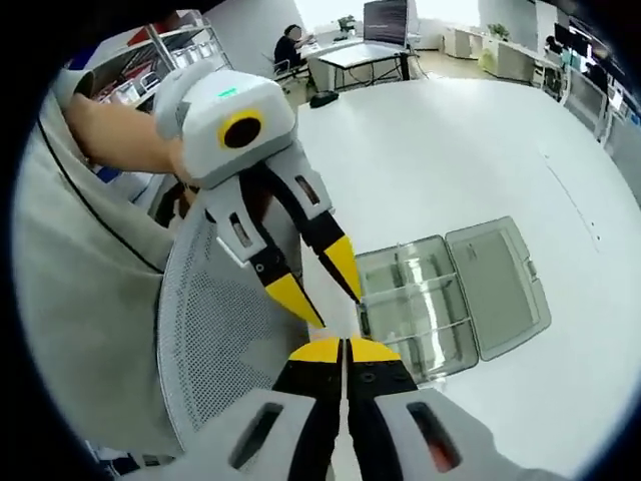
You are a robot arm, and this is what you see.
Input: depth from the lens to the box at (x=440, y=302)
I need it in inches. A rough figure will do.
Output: 10 in
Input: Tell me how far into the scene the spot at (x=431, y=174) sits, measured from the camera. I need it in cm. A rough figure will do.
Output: 34 cm
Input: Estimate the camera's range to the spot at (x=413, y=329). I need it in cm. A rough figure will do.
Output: 24 cm
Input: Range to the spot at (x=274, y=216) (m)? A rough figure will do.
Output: 0.34 m
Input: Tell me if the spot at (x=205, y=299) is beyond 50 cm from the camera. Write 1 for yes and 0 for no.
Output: 0
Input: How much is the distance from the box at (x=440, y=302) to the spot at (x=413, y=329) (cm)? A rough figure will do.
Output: 5 cm
